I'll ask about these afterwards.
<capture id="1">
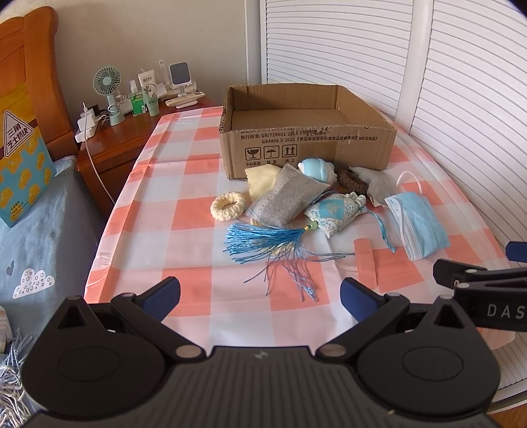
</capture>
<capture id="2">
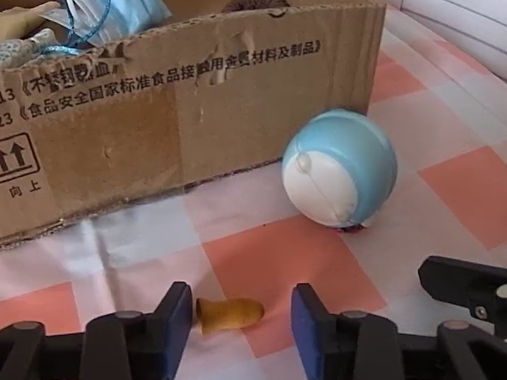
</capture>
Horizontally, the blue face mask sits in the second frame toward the left.
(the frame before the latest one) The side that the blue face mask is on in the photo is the right.
